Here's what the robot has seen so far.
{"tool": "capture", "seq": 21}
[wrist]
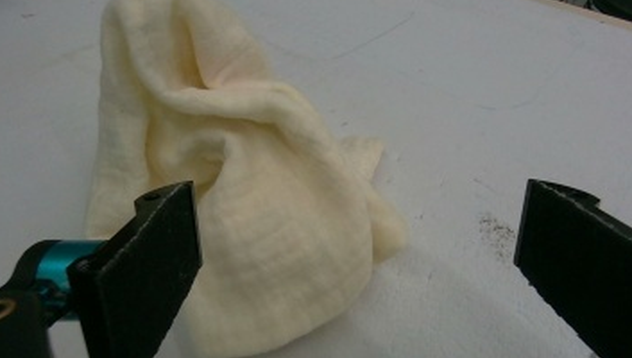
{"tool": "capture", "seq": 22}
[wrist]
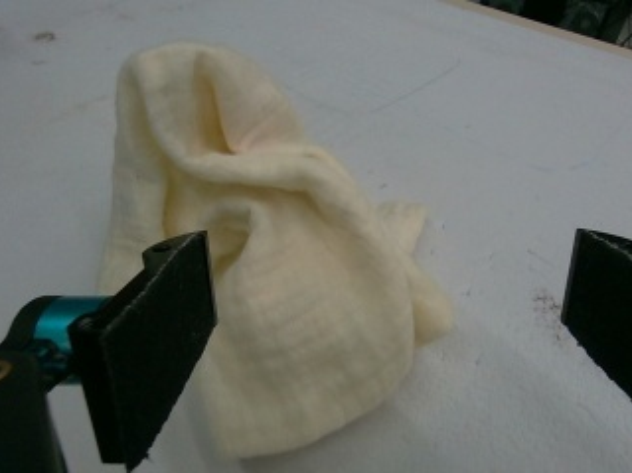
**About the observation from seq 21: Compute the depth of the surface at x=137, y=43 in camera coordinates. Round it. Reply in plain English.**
5 in, roughly.

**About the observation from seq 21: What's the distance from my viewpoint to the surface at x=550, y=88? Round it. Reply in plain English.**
Close to 11 in.

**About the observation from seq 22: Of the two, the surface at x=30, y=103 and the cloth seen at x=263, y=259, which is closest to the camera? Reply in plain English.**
The cloth seen at x=263, y=259 is closer.

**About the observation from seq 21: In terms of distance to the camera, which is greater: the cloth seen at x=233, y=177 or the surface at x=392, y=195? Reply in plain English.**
The surface at x=392, y=195.

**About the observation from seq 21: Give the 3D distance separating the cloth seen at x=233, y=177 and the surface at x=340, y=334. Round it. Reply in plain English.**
~3 in

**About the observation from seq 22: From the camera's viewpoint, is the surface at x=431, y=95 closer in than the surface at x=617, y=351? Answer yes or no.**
No.

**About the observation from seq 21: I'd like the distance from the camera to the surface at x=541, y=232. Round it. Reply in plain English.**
It's about 4 in away.

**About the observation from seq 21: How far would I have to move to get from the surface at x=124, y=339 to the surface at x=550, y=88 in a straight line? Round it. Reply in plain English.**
That's roughly 12 in.

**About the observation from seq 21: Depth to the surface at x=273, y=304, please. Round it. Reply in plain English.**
I'd say 5 in.

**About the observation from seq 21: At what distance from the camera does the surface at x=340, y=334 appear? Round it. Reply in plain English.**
I'd say 6 in.

